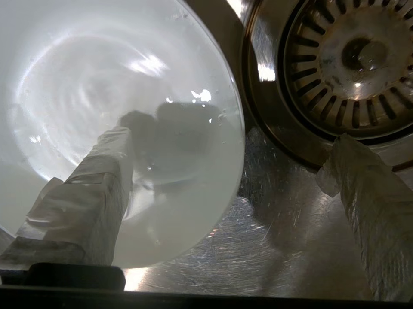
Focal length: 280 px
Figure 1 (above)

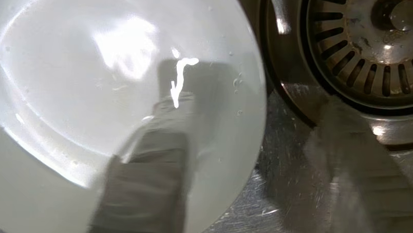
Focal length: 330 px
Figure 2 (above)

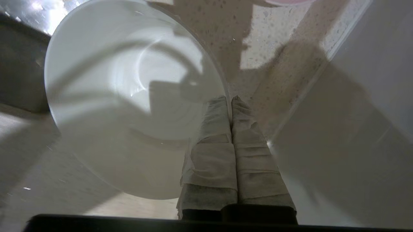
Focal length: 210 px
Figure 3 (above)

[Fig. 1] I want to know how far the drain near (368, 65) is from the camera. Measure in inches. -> 5.8 inches
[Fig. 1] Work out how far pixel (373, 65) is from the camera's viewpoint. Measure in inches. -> 5.8 inches
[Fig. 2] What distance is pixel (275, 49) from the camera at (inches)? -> 6.1 inches
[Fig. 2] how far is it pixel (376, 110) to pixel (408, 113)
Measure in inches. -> 0.7 inches
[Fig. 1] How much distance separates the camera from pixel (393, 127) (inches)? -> 5.6 inches
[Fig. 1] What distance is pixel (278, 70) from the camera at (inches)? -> 5.7 inches
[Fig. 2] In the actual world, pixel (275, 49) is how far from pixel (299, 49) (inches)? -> 0.4 inches
